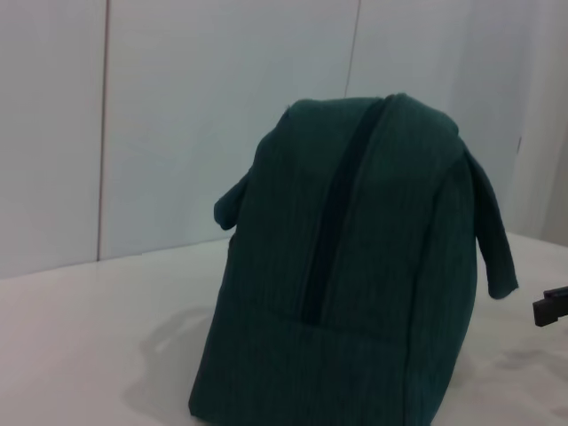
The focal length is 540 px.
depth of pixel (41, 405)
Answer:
~301 millimeters
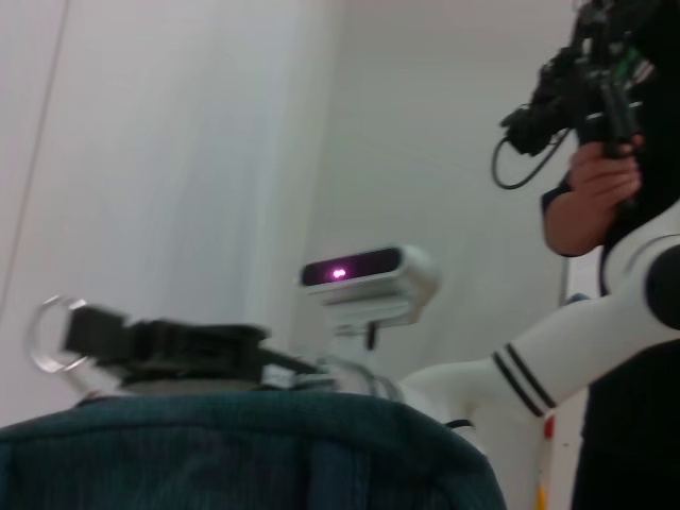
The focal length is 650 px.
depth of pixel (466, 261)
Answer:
~1476 millimeters
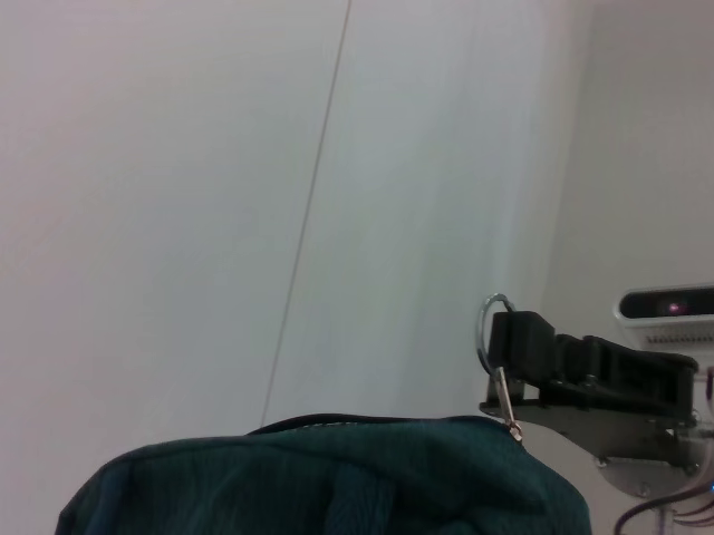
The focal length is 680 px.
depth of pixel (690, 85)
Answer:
~1449 millimeters
